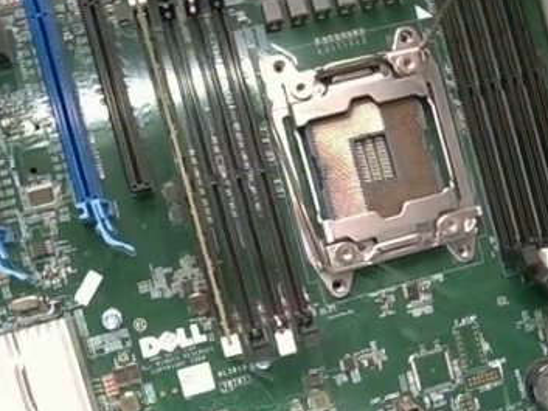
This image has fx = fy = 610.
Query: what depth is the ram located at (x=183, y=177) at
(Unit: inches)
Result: 9.8 in
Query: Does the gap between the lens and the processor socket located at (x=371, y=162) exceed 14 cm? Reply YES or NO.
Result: YES
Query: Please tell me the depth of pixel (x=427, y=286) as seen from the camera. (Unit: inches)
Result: 10.1 in
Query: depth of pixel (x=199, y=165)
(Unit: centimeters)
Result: 25.2 cm
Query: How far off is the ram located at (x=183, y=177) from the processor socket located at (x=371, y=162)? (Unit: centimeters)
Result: 7.8 cm
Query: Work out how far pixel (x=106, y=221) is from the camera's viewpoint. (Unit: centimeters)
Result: 23.4 cm
